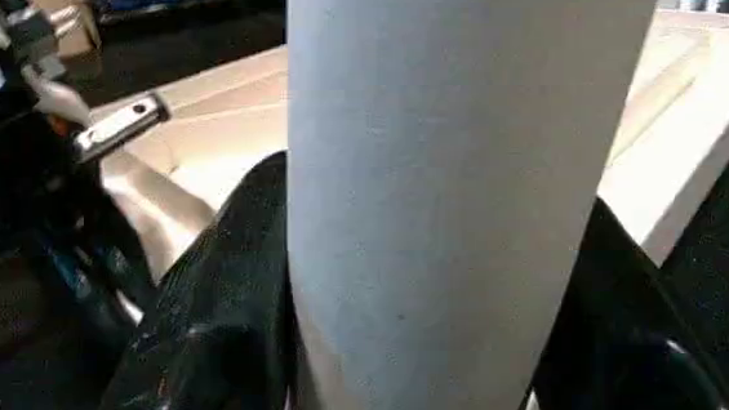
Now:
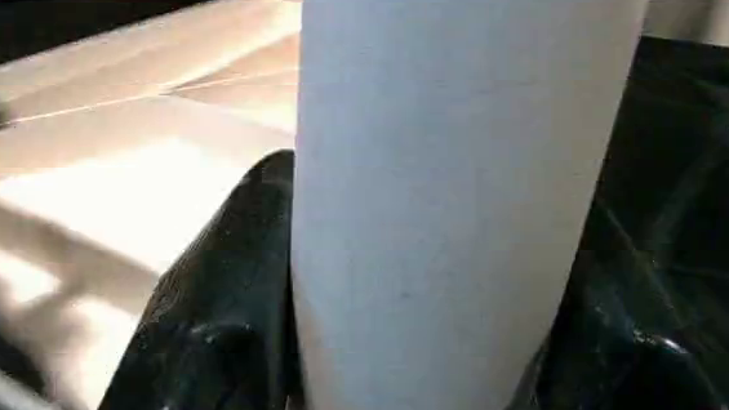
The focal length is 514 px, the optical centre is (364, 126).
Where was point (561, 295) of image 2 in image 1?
[560, 298]
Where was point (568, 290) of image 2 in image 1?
[566, 293]
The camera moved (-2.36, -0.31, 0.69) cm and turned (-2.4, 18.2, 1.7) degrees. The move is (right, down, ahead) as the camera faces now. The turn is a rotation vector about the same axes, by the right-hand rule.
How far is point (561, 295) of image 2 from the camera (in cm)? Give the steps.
In image 1: (560, 298)
Lens distortion: small
Without the rotation = (560, 298) rotated by (2.4, -18.2, -1.7) degrees = (391, 261)
Parallax in x = 391 - 561 = -170 px
Pixels from centre = 391 - 364 = 27 px
Depth = (focal length × move right - pixels from centre × move ahead) / parallax = (514 × (-2.36) - 27 × 0.69) / (-170) = (-1213.04 - 18.63) / (-170) = -1231.67 / (-170) = 7.2 cm
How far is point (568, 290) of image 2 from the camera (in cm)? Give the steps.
In image 1: (566, 293)
Lens distortion: small
Without the rotation = (566, 293) rotated by (2.4, -18.2, -1.7) degrees = (396, 256)
Parallax in x = 396 - 568 = -172 px
Pixels from centre = 396 - 364 = 32 px
Depth = (focal length × move right - pixels from centre × move ahead) / parallax = (514 × (-2.36) - 32 × 0.69) / (-172) = (-1213.04 - 22.08) / (-172) = -1235.12 / (-172) = 7.2 cm
